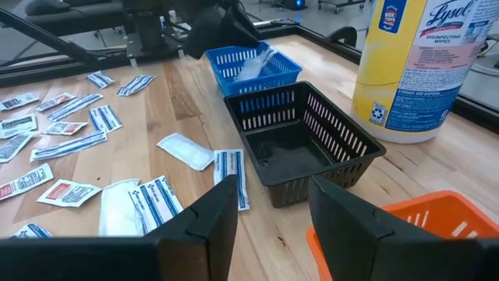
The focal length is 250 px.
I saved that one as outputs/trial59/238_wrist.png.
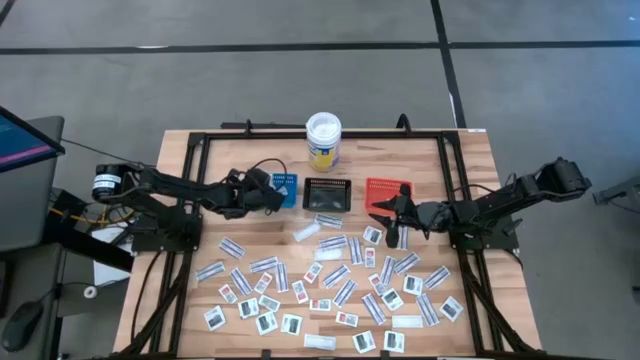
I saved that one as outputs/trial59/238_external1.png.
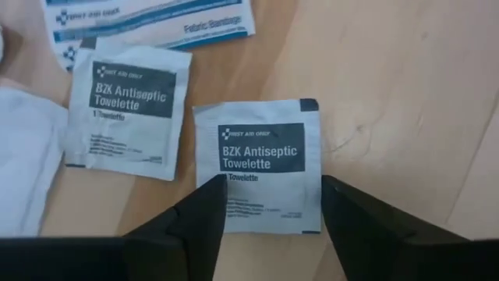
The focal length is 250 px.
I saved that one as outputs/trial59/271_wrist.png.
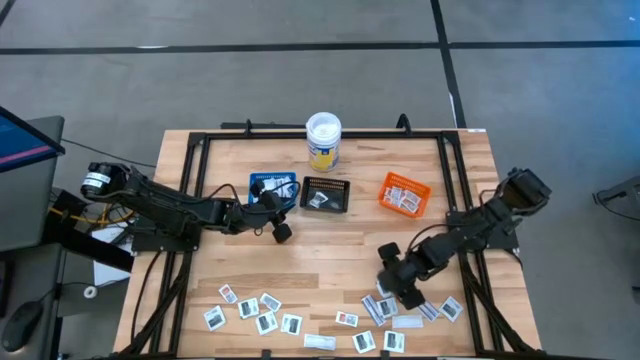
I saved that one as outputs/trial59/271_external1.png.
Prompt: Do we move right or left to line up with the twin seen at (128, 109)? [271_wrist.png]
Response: left

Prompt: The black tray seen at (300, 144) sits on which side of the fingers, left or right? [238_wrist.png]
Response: right

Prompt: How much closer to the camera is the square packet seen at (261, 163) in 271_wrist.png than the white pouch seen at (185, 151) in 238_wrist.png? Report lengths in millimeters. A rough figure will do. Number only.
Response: 214

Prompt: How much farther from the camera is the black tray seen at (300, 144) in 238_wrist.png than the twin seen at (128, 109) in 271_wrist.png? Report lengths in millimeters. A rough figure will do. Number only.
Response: 209

